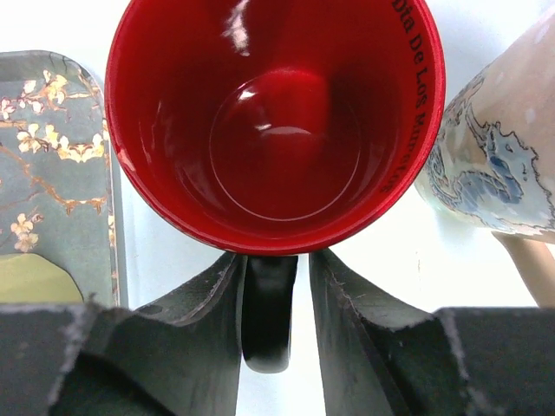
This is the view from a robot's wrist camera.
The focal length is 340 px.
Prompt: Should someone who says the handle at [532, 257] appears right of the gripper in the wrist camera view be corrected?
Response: no

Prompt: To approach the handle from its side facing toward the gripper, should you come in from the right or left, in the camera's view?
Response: left

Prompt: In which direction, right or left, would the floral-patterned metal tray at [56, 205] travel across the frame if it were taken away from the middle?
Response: left

